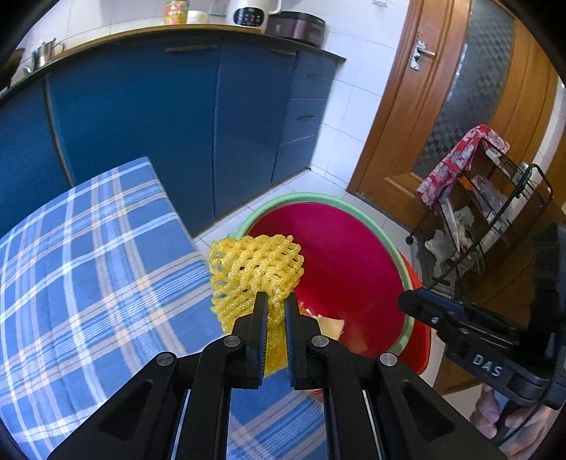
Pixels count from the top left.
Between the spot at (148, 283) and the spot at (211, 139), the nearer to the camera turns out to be the spot at (148, 283).
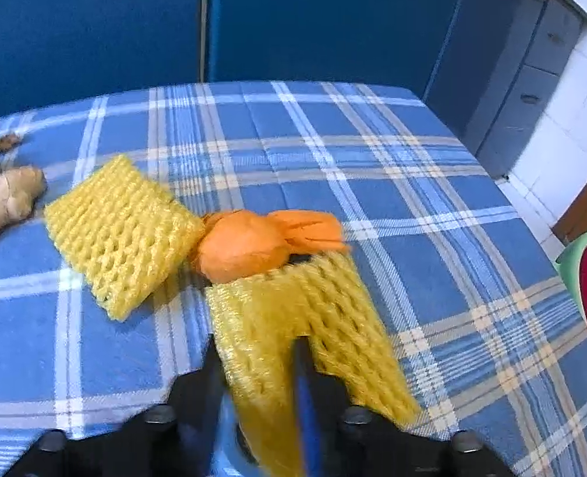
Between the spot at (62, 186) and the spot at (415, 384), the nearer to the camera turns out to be the spot at (415, 384).
